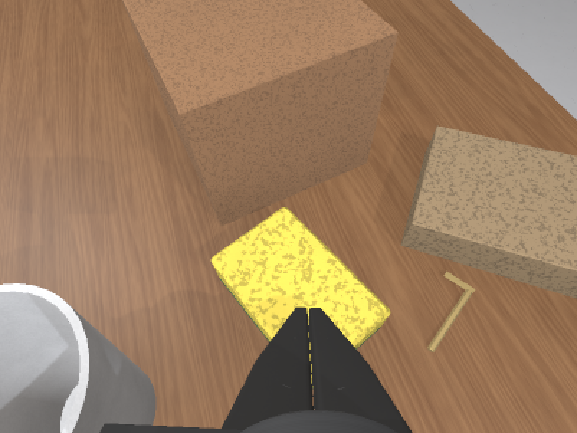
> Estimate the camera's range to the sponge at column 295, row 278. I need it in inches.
Around 7.6 inches.
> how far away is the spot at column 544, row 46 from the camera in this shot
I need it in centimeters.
Close to 177.7 centimeters.
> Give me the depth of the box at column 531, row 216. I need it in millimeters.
It's roughly 209 millimeters from the lens.
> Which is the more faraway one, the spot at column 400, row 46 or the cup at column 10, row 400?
The spot at column 400, row 46, I'd say.
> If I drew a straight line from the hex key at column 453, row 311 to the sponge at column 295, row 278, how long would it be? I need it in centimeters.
I get 9.3 centimeters.
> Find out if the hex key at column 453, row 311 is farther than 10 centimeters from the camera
Yes.
